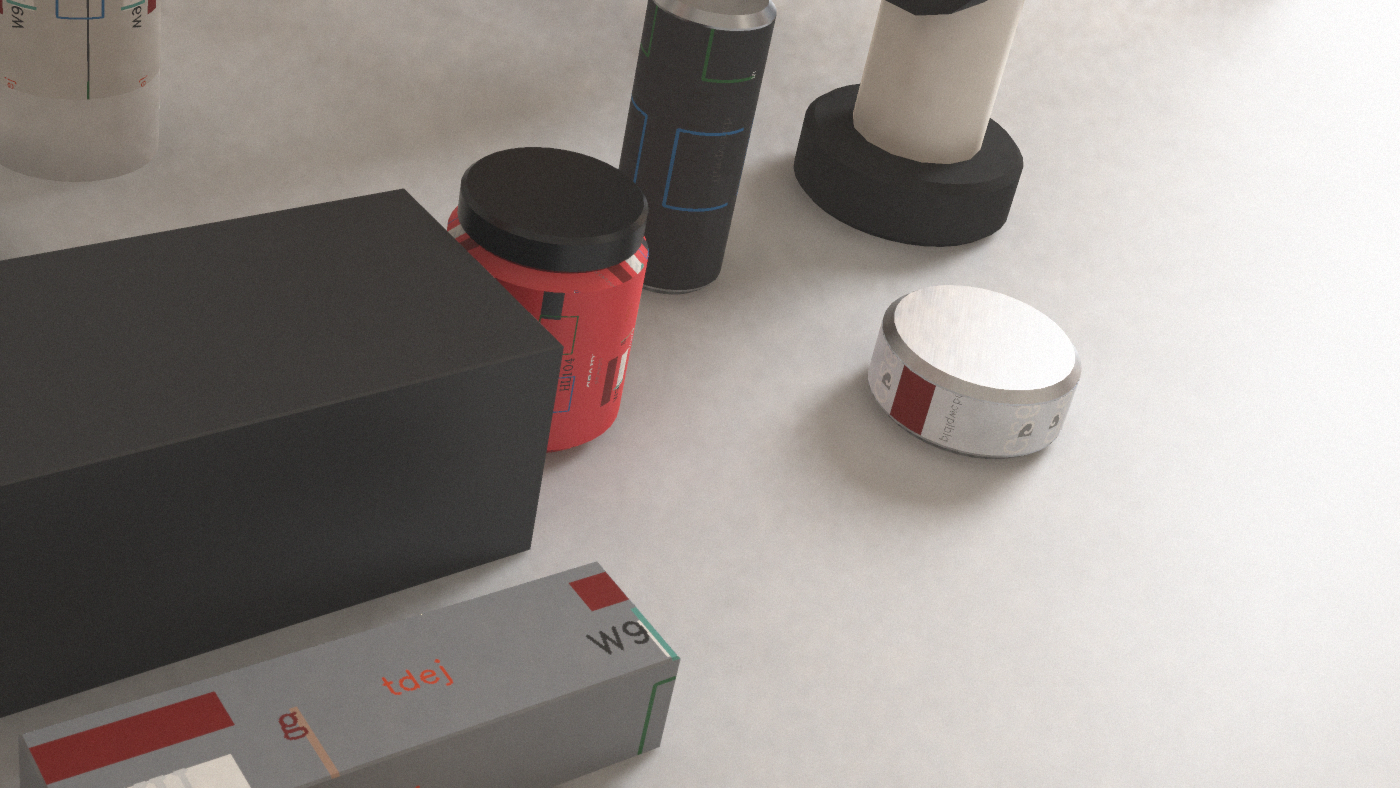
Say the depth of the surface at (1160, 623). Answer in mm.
691 mm

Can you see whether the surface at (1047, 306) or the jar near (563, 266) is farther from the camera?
the surface at (1047, 306)

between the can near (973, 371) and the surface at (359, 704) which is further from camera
the can near (973, 371)

